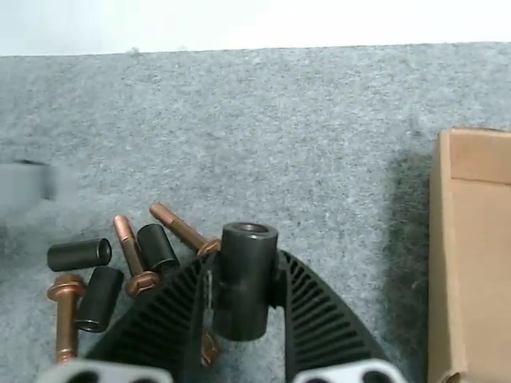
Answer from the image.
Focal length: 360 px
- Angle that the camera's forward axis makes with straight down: 43°
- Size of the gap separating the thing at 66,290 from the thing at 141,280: 2.4 cm
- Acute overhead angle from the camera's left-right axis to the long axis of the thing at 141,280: 57°
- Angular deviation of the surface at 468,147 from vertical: 4°
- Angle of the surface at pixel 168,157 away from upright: 90°
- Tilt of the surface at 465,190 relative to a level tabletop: 2°
